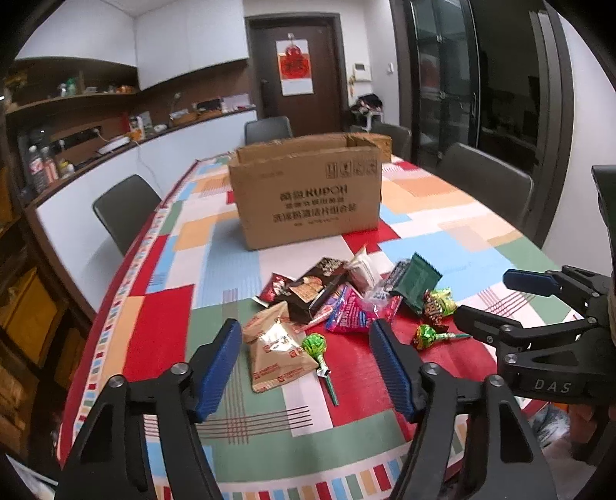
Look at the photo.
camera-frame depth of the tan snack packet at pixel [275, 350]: 21.0 cm
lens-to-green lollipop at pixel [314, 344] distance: 22.2 cm
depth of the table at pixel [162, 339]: 26.1 cm
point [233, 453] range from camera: 15.5 cm
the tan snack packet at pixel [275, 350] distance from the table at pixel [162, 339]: 17.1 cm
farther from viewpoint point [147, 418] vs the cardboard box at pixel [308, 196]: the cardboard box at pixel [308, 196]
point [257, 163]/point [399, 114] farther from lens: point [399, 114]
